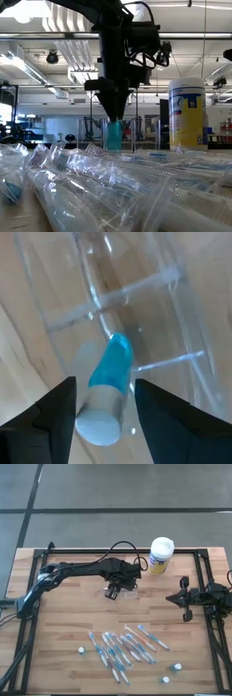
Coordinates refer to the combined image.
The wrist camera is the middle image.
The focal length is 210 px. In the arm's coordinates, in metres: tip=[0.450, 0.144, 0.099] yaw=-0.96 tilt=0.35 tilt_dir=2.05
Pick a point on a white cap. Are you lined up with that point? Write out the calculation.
White cap: at (100, 426)
Where the gripper would land: (106, 386)
Gap right in the image ≈ 0.005 m (measured in the arm's xy plane; from this camera angle, the point appears left of the landing spot)
Gap up in the image ≈ -0.003 m
Image right, in the arm's axes = (cos(yaw), sin(yaw)) = (cos(-0.96), sin(-0.96)) = (0.574, -0.819)
Image up, in the arm's axes = (-sin(yaw), cos(yaw)) = (0.819, 0.574)
Move = gap right × image right + gap up × image up = 0.005 × (0.574, -0.819) + (-0.003) × (0.819, 0.574) = (0.000, -0.006) m
Target = tip + move = (0.450, 0.144) + (0.000, -0.006) = (0.450, 0.138) m
Distance to move = √(0.000² + (-0.006)²) = 0.006 m
Lined up (within 0.02 m)? 0.006 < 0.02, so yes
